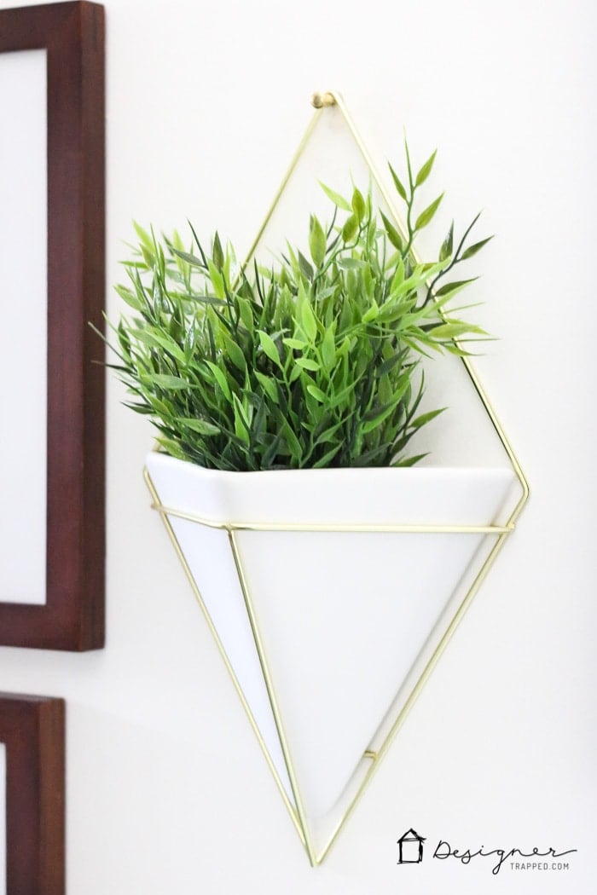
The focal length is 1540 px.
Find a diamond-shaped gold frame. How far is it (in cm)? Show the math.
Location: (246, 525)
Edges: (315, 863), (343, 101)
Size in pixels = sqrt((343 - 315)^2 + (863 - 101)^2) = 763 px
Real size: about 38.5 cm
Distance from the camera = focal length * real size / size in pixels = 1540 * 38.5 / 763 = 77.7 cm
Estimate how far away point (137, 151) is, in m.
0.86
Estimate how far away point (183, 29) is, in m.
0.85
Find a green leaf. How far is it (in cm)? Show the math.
Location: (454, 330)
Edges: (430, 332), (483, 329)
Size in pixels = sqrt((483 - 430)^2 + (332 - 329)^2) = 53 px
Real size: about 2.5 cm
Distance from the camera = focal length * real size / size in pixels = 1540 * 2.5 / 53 = 72.6 cm
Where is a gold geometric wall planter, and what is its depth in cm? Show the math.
Location: (333, 591)
Edges: (311, 860), (339, 97)
Size in pixels = sqrt((339 - 311)^2 + (860 - 97)^2) = 764 px
Real size: about 37.3 cm
Distance from the camera = focal length * real size / size in pixels = 1540 * 37.3 / 764 = 75.2 cm
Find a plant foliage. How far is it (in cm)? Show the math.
Location: (292, 341)
Edges: (125, 381), (469, 280)
Size in pixels = sqrt((469 - 125)^2 + (381 - 280)^2) = 359 px
Real size: about 17.3 cm
Distance from the camera = focal length * real size / size in pixels = 1540 * 17.3 / 359 = 74.2 cm
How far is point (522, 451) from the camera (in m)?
0.77
